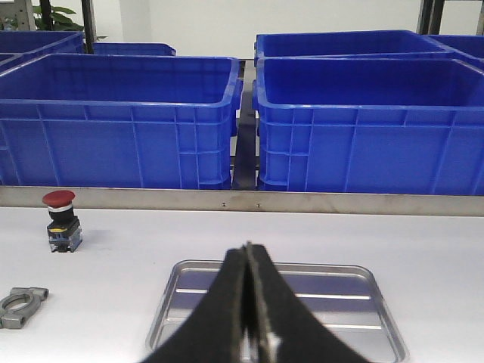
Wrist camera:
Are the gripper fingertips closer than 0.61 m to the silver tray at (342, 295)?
Yes.
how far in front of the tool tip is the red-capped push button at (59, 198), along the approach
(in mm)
336 mm.
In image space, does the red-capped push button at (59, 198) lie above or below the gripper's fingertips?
Above.
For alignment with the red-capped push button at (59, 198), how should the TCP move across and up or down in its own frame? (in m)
0.235 m left and 0.127 m down.
